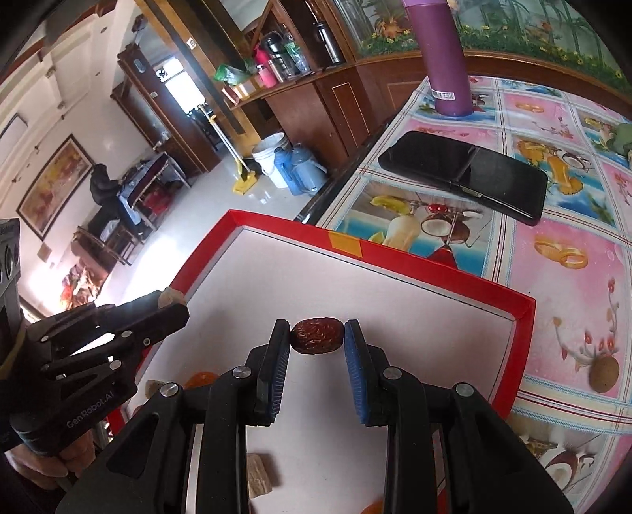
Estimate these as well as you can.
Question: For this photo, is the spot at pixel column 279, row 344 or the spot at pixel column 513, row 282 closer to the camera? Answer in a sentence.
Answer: That would be the spot at pixel column 279, row 344.

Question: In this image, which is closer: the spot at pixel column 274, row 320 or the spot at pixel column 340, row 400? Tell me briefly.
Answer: The spot at pixel column 340, row 400, it seems.

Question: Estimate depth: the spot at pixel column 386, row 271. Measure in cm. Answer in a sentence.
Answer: Its depth is about 15.6 centimeters.

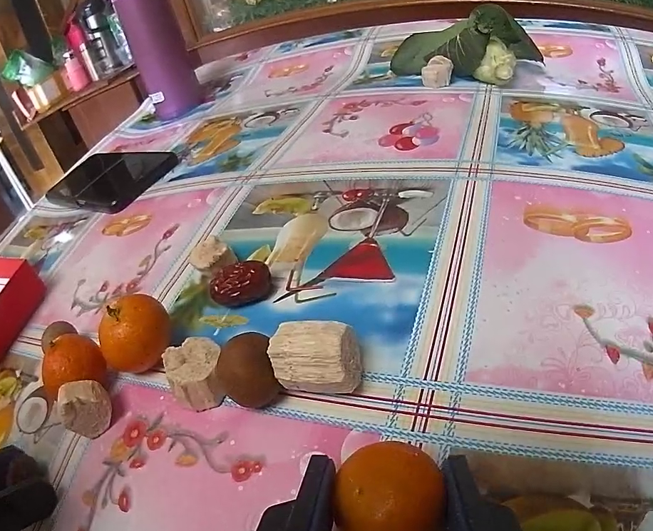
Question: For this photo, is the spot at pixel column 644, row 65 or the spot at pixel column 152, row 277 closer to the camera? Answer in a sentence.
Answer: That would be the spot at pixel column 152, row 277.

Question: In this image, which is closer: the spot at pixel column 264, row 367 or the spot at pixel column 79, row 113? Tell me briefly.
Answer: The spot at pixel column 264, row 367, it seems.

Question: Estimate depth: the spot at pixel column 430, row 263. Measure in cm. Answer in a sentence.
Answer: Its depth is about 18.8 centimeters.

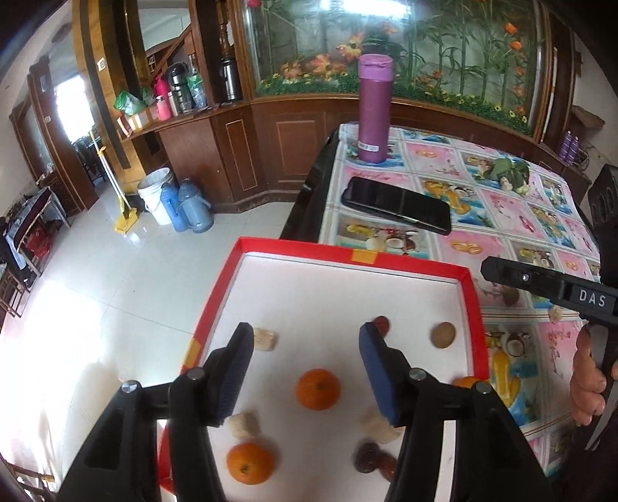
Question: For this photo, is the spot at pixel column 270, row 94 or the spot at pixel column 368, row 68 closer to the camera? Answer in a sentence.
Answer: That would be the spot at pixel column 368, row 68.

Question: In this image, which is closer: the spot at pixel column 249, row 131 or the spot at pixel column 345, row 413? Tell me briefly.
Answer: The spot at pixel column 345, row 413, it seems.

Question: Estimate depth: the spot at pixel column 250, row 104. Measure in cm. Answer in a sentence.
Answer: Its depth is about 109.2 centimeters.

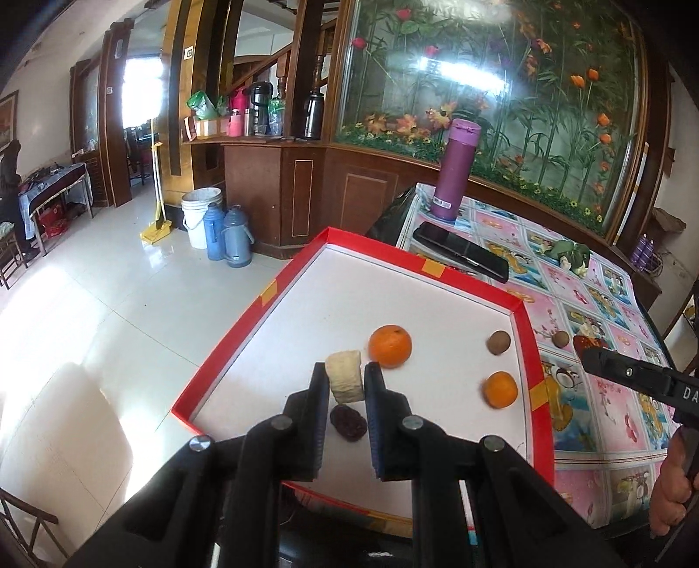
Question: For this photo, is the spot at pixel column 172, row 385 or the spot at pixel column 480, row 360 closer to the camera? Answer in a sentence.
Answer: That would be the spot at pixel column 480, row 360.

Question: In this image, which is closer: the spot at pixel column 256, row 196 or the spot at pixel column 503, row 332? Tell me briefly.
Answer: The spot at pixel column 503, row 332, it seems.

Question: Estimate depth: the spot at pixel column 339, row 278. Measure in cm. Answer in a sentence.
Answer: Its depth is about 28.8 centimeters.

